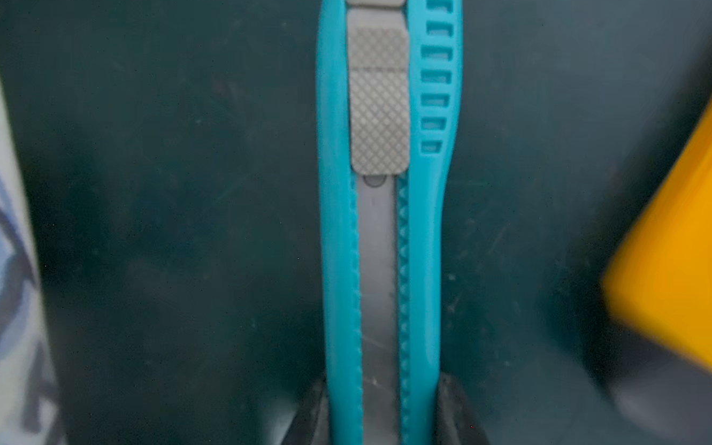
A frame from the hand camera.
Input: How much distance separates the camera from point (553, 235)? [millimeters]
Output: 92
Input: How far away does point (586, 406) sit from the point where this was shot? [millimeters]
Output: 96
Input: Straight-line distance, point (29, 264) to point (553, 235)? [millimeters]
Output: 127
Input: Say the depth of point (107, 415). [millimeters]
Output: 103
Input: At what distance from the camera does point (453, 332) appear? [millimeters]
Output: 96
Input: Tell me the distance between the camera and point (144, 7). [millimeters]
Output: 93
